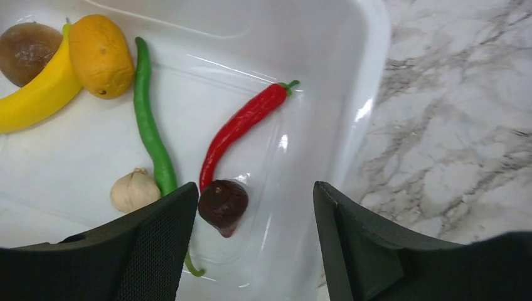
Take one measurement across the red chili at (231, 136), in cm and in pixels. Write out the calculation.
Physical size ≈ 12.9 cm
Edges: (200, 171), (282, 83)
Apparent size = sqrt((282 - 200)^2 + (171 - 83)^2) = 120 px
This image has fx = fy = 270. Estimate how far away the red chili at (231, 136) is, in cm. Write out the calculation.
Distance = focal length * physical size / apparent size = 270 * 12.9 / 120 = 29.0 cm
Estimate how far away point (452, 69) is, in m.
0.31
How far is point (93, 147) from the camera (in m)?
0.31
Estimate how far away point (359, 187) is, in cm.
30.6
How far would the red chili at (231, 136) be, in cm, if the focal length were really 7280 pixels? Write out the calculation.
Distance = focal length * physical size / apparent size = 7280 * 12.9 / 120 = 782.6 cm
